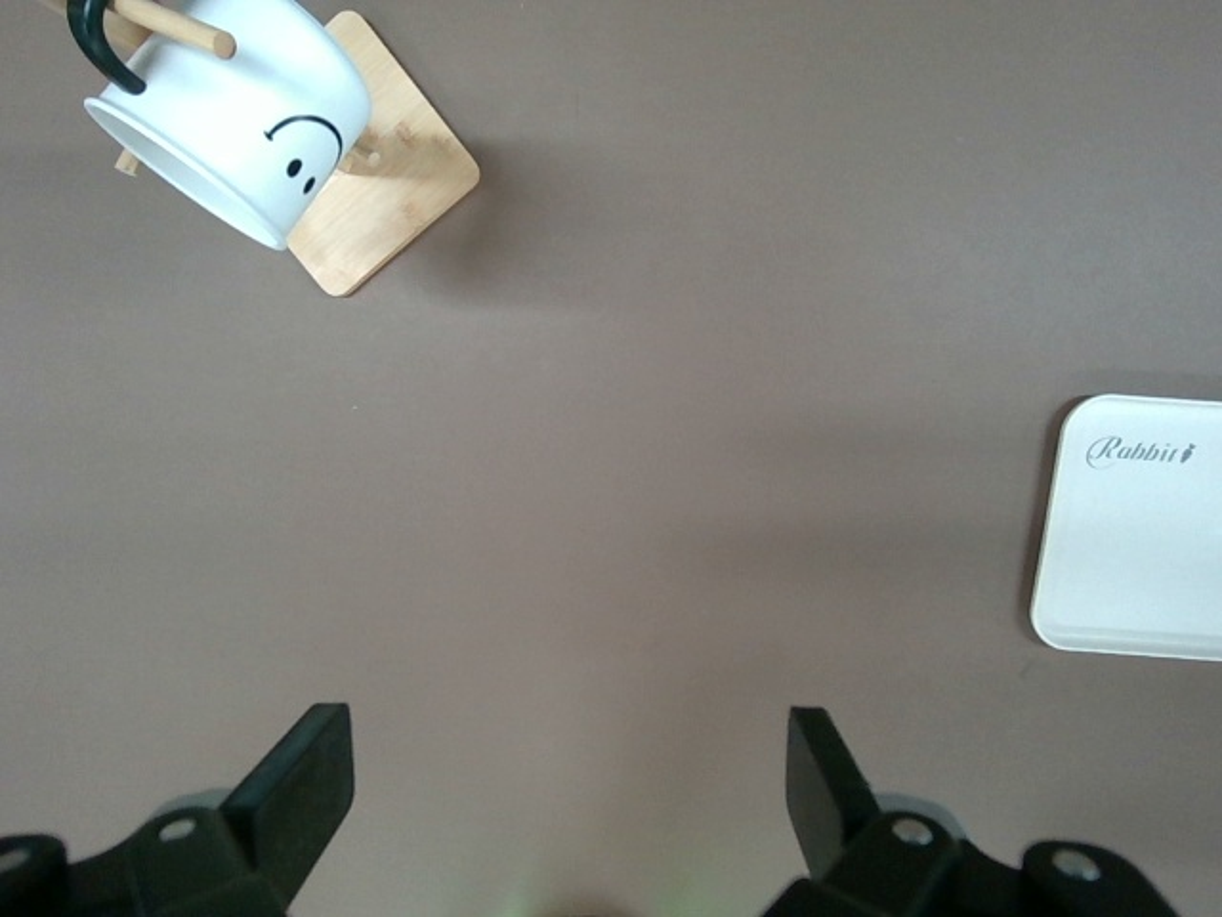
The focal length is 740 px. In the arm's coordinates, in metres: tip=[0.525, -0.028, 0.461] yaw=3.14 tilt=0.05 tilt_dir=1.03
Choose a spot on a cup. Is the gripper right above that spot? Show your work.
Cup: at (249, 132)
Spot straight below the gripper: (620, 466)
Error right in the picture: about -0.147 m
Error up in the picture: about 0.185 m
Picture right, in the arm's axes = (cos(yaw), sin(yaw)) = (cos(3.14), sin(3.14)) = (-1.000, 0.002)
Picture up, in the arm's axes = (-sin(yaw), cos(yaw)) = (-0.002, -1.000)
Move = error right * picture right + error up * picture up = -0.147 * (-1.000, 0.002) + 0.185 * (-0.002, -1.000) = (0.147, -0.185) m
New position = tip + move = (0.525, -0.028) + (0.147, -0.185) = (0.672, -0.213) m
Length of the move = sqrt(0.147^2 + (-0.185)^2) = 0.236 m
Lined up (within 0.02 m)? 0.236 >= 0.02, so no
